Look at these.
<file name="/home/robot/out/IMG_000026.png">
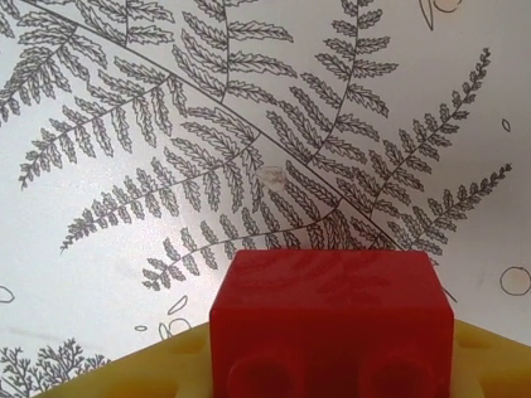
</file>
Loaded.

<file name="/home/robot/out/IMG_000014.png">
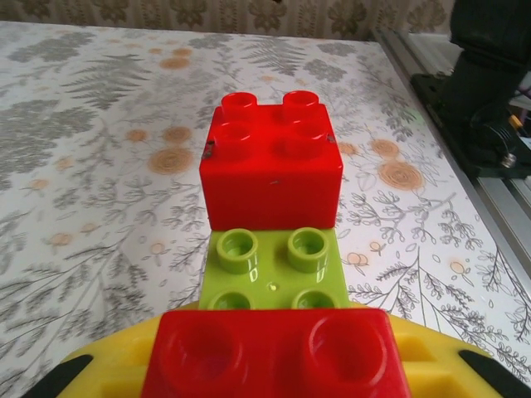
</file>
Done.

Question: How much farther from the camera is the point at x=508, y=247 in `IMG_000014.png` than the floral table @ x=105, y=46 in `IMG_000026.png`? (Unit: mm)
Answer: 117 mm

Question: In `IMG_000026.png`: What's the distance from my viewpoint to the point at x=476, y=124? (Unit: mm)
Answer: 111 mm

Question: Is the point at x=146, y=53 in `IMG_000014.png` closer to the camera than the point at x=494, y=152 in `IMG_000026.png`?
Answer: no

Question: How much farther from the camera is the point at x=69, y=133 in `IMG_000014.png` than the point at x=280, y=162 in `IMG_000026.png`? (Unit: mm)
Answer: 192 mm

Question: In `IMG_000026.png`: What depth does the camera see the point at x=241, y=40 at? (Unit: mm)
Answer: 110 mm

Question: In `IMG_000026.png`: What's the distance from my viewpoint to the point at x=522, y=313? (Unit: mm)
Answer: 124 mm

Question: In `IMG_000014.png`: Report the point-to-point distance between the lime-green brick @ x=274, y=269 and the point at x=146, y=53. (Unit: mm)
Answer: 473 mm

